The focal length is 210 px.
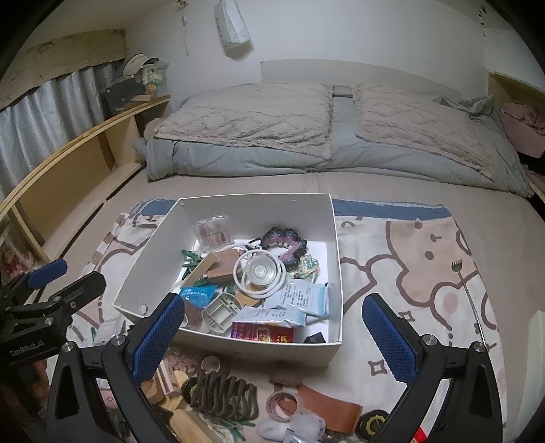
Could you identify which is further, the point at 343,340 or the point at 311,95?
the point at 311,95

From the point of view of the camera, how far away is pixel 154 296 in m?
0.31

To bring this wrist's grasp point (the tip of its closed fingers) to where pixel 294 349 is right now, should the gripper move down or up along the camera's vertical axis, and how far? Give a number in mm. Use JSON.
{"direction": "down", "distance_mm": 74}

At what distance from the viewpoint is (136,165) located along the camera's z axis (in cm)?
79.9

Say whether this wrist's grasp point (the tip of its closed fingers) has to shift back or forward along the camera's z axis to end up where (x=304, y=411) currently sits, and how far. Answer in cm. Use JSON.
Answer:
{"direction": "forward", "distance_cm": 4.5}

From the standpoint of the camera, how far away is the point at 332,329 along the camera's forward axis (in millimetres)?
243

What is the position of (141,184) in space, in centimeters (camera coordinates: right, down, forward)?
(-54.2, -20.3, 71.4)

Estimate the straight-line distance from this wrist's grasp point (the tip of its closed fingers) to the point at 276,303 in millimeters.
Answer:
186

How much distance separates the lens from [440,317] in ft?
0.84

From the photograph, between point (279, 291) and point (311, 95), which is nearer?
point (279, 291)

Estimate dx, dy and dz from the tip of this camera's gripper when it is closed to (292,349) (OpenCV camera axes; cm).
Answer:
(1.6, 7.4, 5.2)

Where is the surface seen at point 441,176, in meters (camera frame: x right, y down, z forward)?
(0.610, -0.211, 0.570)

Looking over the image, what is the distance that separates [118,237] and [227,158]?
1.433ft

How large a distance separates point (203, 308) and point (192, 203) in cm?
21.4

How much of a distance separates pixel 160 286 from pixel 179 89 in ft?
3.59

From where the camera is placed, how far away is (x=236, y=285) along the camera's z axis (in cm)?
35.5

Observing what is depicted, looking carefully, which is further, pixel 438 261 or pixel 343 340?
pixel 438 261

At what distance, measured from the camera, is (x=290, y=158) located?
0.66m

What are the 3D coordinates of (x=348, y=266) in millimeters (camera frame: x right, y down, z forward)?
(134, 60, 365)

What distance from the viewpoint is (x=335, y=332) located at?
229mm

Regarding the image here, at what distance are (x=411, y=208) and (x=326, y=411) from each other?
0.51 metres

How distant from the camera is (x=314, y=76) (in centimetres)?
77.4

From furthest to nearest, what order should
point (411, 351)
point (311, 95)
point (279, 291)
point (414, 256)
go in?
point (311, 95) > point (414, 256) > point (279, 291) > point (411, 351)

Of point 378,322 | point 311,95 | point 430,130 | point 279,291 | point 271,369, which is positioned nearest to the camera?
point 378,322

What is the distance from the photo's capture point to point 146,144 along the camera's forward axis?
2.404 feet

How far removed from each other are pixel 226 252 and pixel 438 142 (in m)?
0.81

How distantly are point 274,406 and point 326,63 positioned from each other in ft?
3.82
